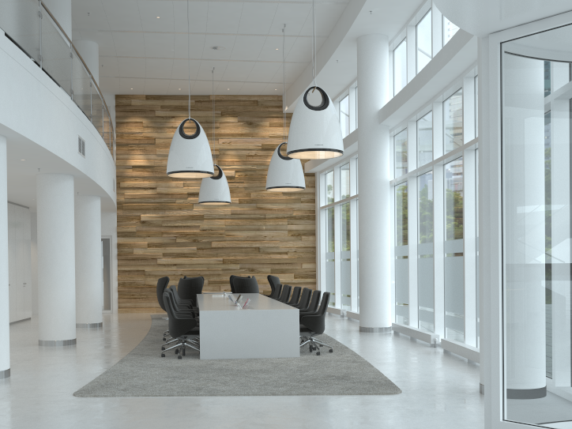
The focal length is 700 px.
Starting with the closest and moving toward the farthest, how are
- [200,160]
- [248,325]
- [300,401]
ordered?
[300,401], [248,325], [200,160]

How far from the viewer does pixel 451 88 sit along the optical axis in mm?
11595

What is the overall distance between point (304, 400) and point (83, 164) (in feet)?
23.6

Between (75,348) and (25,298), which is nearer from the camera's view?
(75,348)

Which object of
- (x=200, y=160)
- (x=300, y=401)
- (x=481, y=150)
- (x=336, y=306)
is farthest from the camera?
(x=336, y=306)

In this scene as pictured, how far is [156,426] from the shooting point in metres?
5.97

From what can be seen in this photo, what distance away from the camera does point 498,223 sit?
210 inches

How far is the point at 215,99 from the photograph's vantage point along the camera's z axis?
21940 mm

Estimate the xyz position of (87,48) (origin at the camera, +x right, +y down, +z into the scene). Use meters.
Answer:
(-4.63, -3.84, 16.53)

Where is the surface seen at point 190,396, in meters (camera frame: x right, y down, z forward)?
(-1.03, 1.95, 7.38)

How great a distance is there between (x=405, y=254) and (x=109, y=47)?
8.68m

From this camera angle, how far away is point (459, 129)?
38.0ft

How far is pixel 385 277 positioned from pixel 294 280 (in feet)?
24.5

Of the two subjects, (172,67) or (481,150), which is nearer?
(481,150)

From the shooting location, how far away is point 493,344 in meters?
5.29

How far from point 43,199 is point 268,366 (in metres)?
5.59

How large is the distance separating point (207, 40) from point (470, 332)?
9.69 m

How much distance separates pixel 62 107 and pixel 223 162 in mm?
10950

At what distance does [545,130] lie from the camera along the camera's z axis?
16.9ft

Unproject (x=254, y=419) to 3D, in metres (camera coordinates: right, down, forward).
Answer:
(-0.28, 1.86, 6.24)

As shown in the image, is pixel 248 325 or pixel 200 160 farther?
pixel 200 160

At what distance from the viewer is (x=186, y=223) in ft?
70.8

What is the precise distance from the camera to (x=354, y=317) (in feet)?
56.9
